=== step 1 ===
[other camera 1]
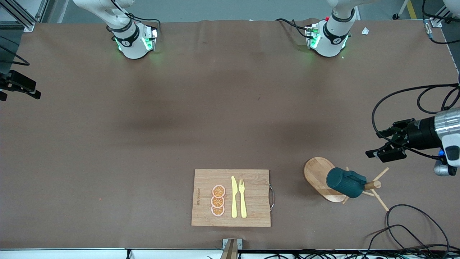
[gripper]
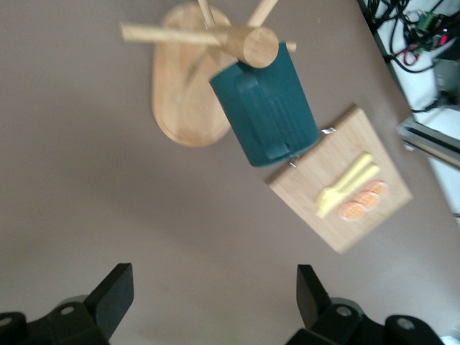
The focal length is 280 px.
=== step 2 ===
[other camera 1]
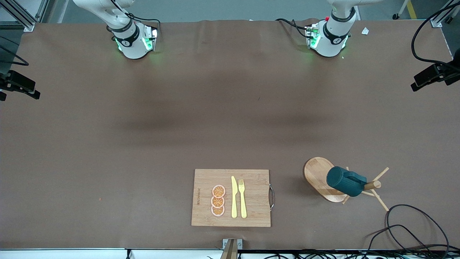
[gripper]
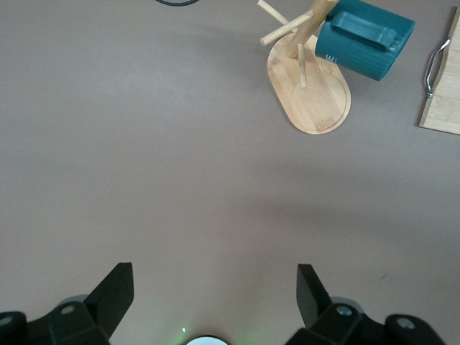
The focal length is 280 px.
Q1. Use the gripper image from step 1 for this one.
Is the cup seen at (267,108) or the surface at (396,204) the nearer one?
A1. That would be the cup seen at (267,108).

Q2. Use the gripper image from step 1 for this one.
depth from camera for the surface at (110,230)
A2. The camera is 55.6 cm from the surface at (110,230).

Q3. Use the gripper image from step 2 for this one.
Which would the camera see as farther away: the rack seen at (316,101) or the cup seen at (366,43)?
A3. Looks like the rack.

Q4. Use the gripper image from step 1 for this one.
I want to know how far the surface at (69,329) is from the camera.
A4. Maybe 9.6 cm.

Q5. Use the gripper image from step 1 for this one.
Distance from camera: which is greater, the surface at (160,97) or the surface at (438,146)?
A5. I think the surface at (438,146).

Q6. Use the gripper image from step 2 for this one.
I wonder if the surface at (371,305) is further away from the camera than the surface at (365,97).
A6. Yep.

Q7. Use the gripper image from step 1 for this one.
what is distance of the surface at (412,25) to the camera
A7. The depth is 51.1 cm.

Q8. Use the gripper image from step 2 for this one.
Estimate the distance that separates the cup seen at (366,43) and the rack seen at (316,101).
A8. That's roughly 25.0 cm.

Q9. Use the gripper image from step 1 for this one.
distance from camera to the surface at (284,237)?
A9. Roughly 69.1 cm from the viewpoint.

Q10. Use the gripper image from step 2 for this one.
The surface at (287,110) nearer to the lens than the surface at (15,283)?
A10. Yep.

